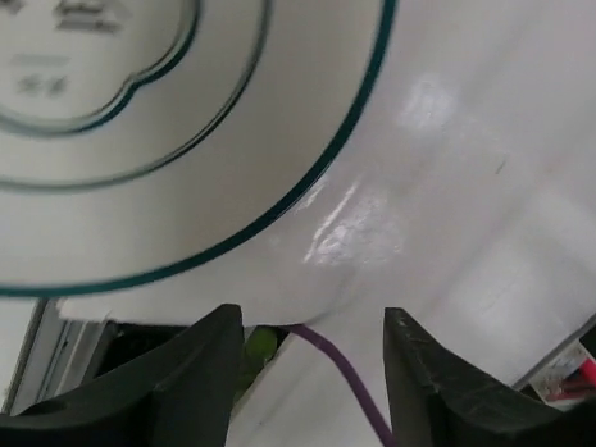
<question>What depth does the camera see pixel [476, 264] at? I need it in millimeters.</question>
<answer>320 millimeters.</answer>
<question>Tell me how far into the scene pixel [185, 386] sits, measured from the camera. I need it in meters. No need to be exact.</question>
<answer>0.09 meters.</answer>
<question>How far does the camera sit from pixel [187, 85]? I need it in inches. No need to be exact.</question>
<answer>7 inches.</answer>
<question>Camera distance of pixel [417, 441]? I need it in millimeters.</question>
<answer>85 millimeters.</answer>
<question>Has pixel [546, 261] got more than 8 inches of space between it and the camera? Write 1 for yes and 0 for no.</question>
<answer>1</answer>
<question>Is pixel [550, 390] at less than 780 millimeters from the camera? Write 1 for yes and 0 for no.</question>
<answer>1</answer>
